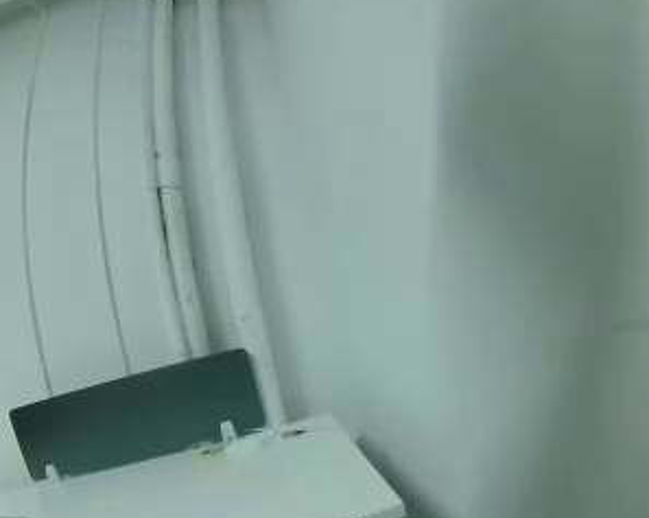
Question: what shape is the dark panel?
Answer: a rectangle with rounded corners

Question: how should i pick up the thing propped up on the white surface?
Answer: gently, holding it by the edges

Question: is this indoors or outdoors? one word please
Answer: indoors

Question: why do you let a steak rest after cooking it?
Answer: so it keeps its juices

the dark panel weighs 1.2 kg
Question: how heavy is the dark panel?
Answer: 1.2 kg

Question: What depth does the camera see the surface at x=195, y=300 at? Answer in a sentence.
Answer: The depth at the surface at x=195, y=300 is 993 millimetres.

